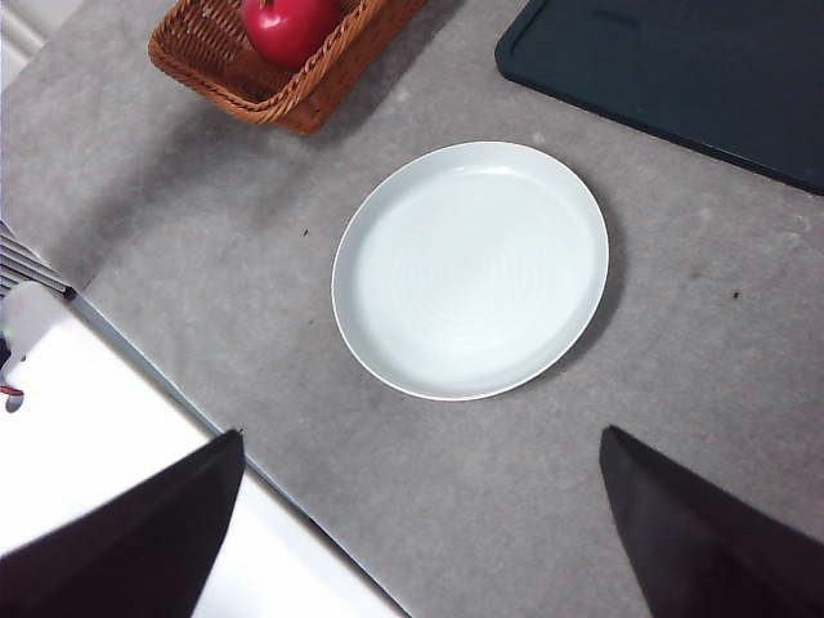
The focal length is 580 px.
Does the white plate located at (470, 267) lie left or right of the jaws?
right
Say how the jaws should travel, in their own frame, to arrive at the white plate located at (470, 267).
Right: 3.2 centimetres, down: 4.4 centimetres, forward: 27.1 centimetres.
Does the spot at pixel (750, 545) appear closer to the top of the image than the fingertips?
Nope.
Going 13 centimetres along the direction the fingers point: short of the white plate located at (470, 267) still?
Yep.
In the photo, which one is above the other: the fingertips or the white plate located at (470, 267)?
The white plate located at (470, 267).
